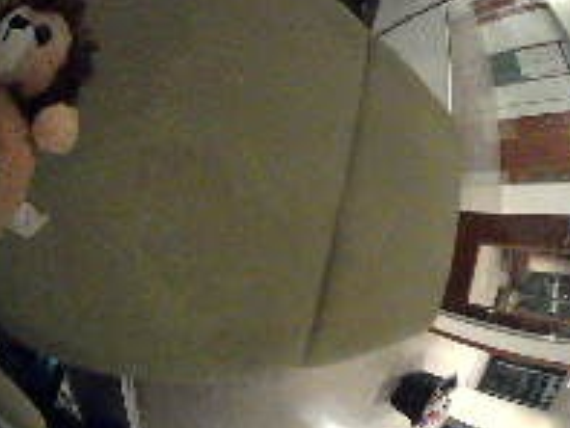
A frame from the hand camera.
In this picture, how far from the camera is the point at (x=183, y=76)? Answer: Around 9 inches.
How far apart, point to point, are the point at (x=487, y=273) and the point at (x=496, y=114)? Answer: Around 54 inches.
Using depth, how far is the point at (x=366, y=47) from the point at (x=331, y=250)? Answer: Around 16 inches.
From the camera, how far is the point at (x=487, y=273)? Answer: Around 44 inches.
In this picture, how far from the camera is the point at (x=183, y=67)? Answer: Around 9 inches.
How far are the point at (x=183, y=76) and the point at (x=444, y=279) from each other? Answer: Around 33 inches.
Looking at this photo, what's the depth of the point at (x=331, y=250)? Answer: Around 14 inches.
